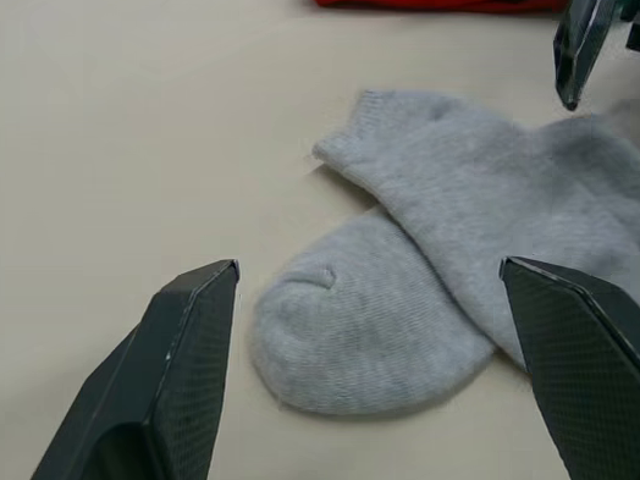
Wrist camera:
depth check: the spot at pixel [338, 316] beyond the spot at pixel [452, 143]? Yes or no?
no

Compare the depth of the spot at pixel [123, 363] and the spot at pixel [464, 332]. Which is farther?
the spot at pixel [464, 332]

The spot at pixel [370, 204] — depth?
about 22.6cm

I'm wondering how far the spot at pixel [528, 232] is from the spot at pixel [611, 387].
about 15.4cm

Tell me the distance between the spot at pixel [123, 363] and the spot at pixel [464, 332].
about 13.8cm

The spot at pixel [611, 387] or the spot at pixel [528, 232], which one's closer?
the spot at pixel [611, 387]

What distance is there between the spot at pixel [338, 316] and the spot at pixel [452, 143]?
about 11.4cm

